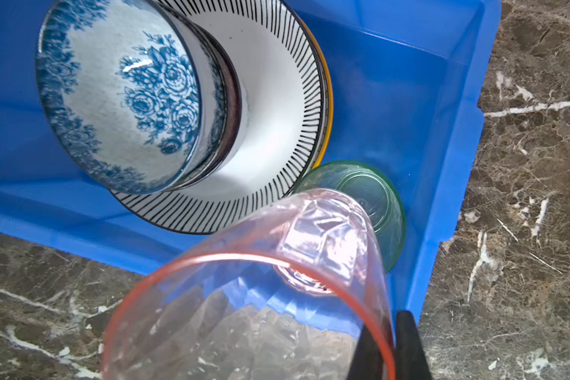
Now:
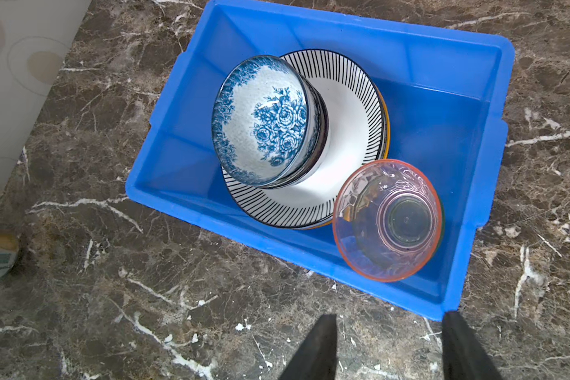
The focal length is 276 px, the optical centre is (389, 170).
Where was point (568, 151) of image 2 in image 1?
[538, 127]
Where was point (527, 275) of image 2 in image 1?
[483, 260]
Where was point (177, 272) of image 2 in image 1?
[58, 275]
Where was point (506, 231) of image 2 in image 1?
[466, 216]
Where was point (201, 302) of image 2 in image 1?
[102, 308]
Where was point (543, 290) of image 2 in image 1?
[497, 274]
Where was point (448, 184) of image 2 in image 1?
[404, 164]
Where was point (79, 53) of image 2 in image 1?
out of view
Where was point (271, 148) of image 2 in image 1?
[160, 125]
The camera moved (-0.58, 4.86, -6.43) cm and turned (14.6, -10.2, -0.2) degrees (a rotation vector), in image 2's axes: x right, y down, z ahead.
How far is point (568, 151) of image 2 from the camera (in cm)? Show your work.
Same point in image 1: (538, 127)
Lens distortion: small
Without the rotation = (538, 127) rotated by (-14.6, 10.2, 0.2) degrees = (608, 198)
Parallax in y = 198 − 151 = 47 px
Pixels from centre = 198 − 170 = 28 px
Depth = (focal length × move down − pixels from centre × move ahead) ÷ parallax = (276 × 4.86 − 28 × (-6.43)) ÷ 47 = (1341.36 − (-180.04)) ÷ 47 = 1521.4 ÷ 47 = 32.4 cm
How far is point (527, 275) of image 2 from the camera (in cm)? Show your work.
Same point in image 1: (483, 260)
Lens distortion: small, but non-square pixels can throw off triangulation
Depth ≈ 29.7 cm
